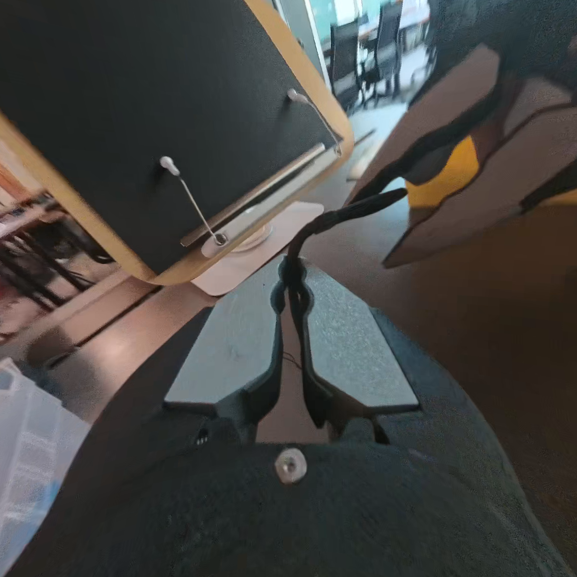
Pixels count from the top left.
### Would the black strap at (336,220) be farther from the viewpoint than the spot at pixel (377,422)?
1: No
2: Yes
2: Yes

### Would the spot at pixel (513,337) be farther from the viewpoint than the spot at pixel (506,65)?
1: No
2: Yes
2: Yes

### Would the spot at pixel (175,243) be farther from the viewpoint than the spot at pixel (421,243)?
1: Yes
2: No
1: Yes

